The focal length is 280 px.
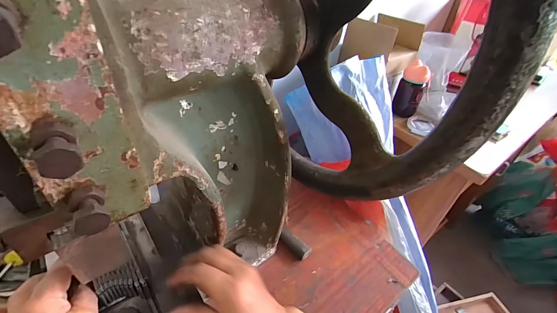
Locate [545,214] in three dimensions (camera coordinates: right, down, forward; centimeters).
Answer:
(121.5, 26.5, 126.4)

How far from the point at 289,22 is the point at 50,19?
18.1cm

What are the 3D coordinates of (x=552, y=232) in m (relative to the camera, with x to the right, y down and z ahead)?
(1.237, 0.346, 1.253)

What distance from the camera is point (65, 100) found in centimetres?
13.4

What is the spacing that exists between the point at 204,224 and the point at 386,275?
0.943 feet

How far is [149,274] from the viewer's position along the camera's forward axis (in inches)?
11.85

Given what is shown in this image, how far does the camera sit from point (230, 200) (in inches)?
15.36

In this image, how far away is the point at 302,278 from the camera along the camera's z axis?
41.4 cm

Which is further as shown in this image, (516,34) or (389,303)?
(389,303)

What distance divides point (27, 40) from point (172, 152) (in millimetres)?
114

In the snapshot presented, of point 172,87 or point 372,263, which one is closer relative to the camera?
point 172,87

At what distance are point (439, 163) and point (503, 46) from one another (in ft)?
0.304

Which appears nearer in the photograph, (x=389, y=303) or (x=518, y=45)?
(x=518, y=45)

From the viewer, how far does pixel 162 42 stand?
193 millimetres

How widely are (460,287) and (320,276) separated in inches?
56.86

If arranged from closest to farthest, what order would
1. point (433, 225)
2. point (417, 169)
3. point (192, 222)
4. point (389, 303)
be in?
point (417, 169) → point (192, 222) → point (389, 303) → point (433, 225)

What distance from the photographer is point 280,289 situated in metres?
0.402

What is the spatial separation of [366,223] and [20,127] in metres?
0.490

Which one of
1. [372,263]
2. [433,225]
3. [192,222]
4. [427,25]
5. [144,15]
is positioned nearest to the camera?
[144,15]

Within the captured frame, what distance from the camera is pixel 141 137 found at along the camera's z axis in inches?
7.52

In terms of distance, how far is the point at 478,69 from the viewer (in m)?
0.185

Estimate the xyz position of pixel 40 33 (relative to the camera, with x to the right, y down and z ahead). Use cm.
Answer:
(-9.9, -5.1, 11.5)

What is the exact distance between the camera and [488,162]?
0.738m
